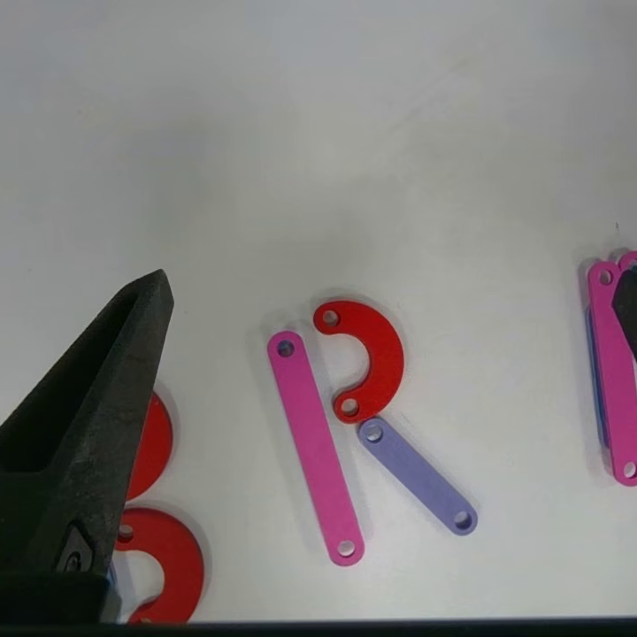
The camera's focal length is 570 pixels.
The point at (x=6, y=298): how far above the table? Relative to the table, the height of the point at (x=6, y=298) is 0.000 meters.
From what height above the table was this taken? The lens's height over the table is 0.323 meters.
